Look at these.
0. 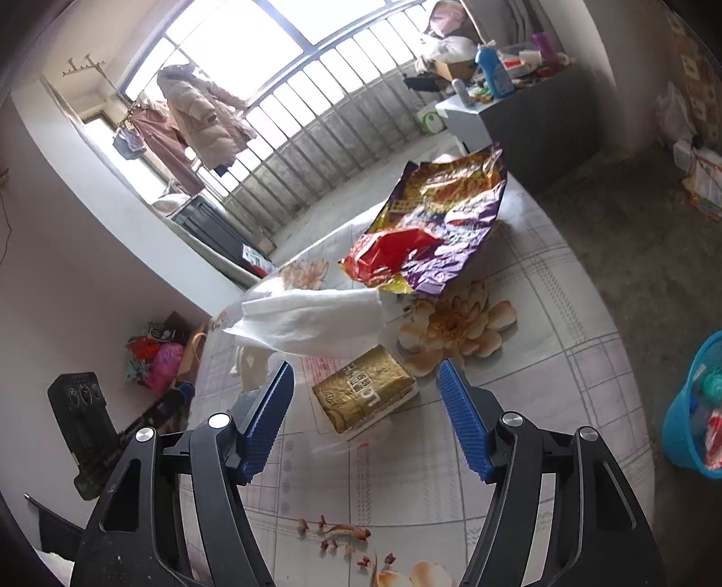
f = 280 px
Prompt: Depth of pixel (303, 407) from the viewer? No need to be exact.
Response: Approximately 12 inches

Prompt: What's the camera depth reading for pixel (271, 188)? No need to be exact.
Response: Approximately 87 inches

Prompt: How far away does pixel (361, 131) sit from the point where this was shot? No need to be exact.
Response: Approximately 75 inches

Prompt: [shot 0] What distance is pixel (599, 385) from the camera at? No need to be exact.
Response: Approximately 5 inches

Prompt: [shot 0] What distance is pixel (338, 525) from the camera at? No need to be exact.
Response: Approximately 7 inches

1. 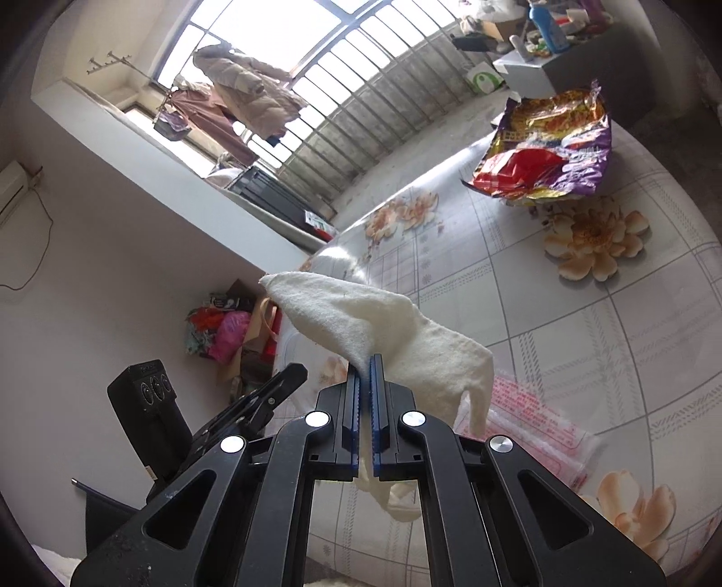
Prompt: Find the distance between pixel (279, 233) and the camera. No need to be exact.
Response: Approximately 57 inches

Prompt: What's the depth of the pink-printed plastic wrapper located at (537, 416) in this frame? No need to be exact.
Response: Approximately 7 inches

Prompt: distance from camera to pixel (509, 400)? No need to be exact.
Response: Approximately 8 inches

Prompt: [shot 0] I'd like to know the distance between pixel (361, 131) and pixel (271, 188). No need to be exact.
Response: Approximately 36 inches

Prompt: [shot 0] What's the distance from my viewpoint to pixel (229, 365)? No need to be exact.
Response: Approximately 18 inches

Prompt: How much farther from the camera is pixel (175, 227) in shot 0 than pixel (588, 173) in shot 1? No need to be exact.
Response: 40 inches

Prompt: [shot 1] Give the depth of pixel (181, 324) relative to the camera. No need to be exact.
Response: Approximately 52 inches

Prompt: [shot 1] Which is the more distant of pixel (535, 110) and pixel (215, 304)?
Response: Pixel (215, 304)

